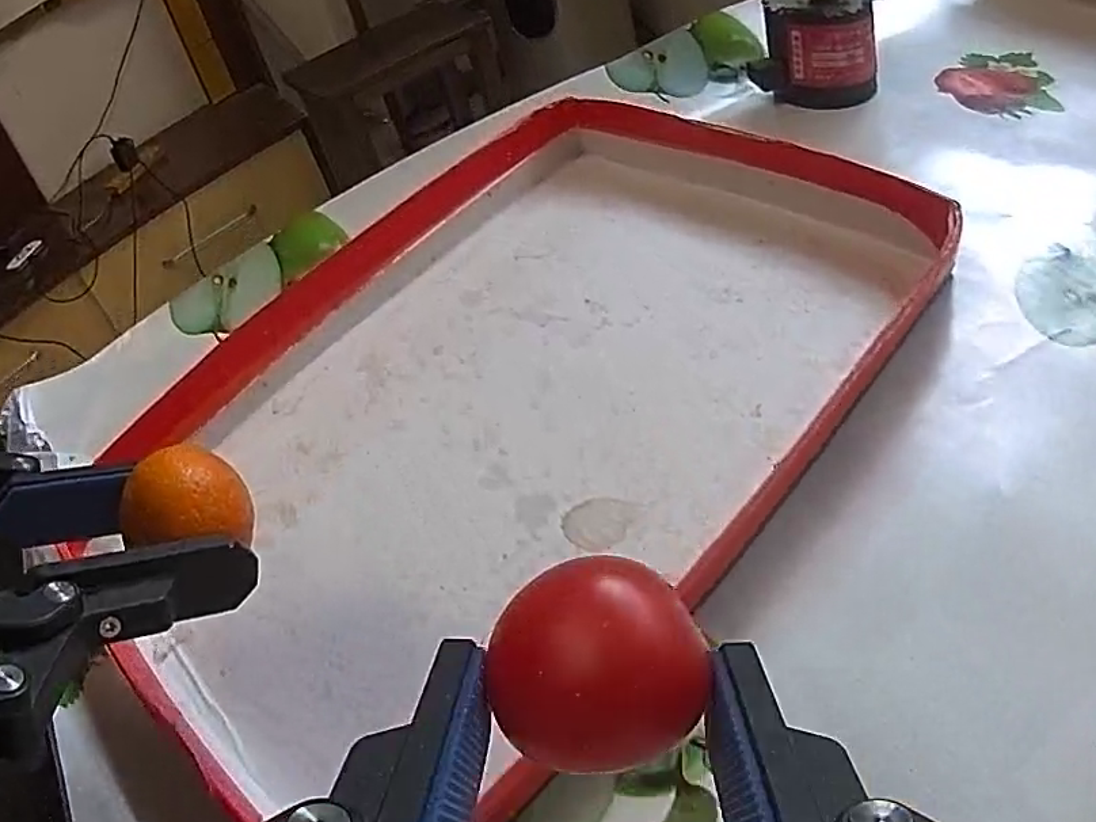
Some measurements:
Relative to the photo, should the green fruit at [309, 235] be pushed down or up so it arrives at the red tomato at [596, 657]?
down
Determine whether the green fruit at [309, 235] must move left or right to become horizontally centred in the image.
right
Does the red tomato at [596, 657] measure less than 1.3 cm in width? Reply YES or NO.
NO
